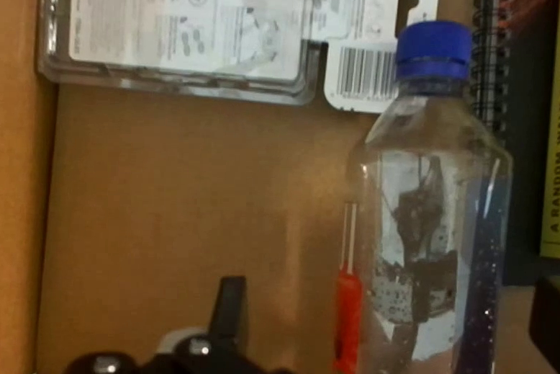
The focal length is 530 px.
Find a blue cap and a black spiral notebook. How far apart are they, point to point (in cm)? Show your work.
Blue cap: pixel (434, 42), depth: about 20.6 cm
Black spiral notebook: pixel (517, 10), depth: about 24.5 cm
Difference across the image: about 5.7 cm
Depth difference = 24.5 - 20.6 = 3.9 cm
Straight-line distance = sqrt(difference across the image^2 + depth difference^2) = sqrt(5.7^2 + 3.9^2) = 6.9 cm
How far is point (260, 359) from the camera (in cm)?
26.4
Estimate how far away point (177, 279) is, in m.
0.26
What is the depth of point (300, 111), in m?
0.26
